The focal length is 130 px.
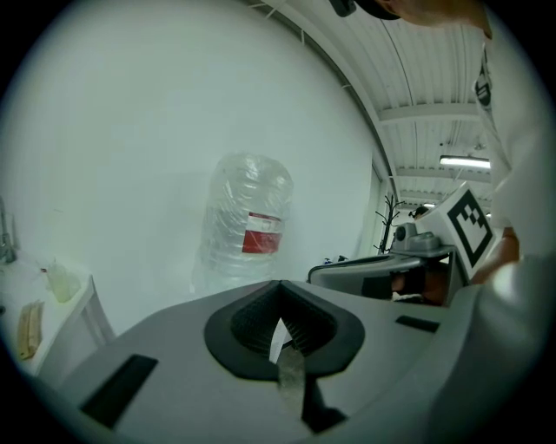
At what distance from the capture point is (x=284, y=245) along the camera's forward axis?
0.695 m

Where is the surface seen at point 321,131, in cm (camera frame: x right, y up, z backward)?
(28.9, 61.3, -77.1)

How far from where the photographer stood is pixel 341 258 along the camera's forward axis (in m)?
1.106

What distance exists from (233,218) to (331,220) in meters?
0.846

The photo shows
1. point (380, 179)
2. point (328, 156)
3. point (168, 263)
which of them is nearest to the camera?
point (168, 263)

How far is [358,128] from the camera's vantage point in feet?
3.913

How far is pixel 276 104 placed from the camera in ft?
1.773

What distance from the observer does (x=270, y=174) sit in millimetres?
328

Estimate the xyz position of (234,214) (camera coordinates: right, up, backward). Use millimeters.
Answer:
(-100, 14, -293)

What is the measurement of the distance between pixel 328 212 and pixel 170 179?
927mm

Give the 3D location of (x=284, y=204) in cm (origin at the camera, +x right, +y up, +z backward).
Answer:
(1.7, 4.7, -36.6)

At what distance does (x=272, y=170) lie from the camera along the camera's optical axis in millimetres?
332

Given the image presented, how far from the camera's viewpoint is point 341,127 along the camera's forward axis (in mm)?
947

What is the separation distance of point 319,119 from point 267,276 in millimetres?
993

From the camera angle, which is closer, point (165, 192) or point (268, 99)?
point (165, 192)

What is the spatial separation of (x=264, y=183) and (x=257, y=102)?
0.490 meters

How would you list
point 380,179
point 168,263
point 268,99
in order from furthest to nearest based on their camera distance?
point 380,179, point 268,99, point 168,263

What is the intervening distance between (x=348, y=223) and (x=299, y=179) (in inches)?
31.38

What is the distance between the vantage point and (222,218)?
0.961ft

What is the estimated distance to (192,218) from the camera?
39.4cm

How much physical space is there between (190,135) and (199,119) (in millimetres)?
73

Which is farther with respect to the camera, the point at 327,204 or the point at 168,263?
the point at 327,204

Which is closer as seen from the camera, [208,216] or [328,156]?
[208,216]
